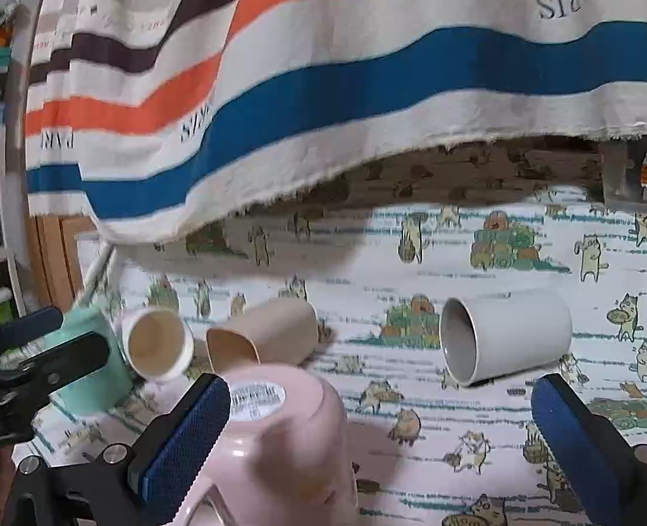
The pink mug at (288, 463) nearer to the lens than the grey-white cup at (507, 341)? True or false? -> True.
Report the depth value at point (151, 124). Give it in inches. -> 19.3 in.
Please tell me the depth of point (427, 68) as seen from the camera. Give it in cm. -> 28.9 cm.
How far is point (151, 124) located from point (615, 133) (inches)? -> 23.6 in.
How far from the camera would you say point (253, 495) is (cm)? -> 12.7 cm.
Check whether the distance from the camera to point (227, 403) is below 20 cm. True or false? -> True.
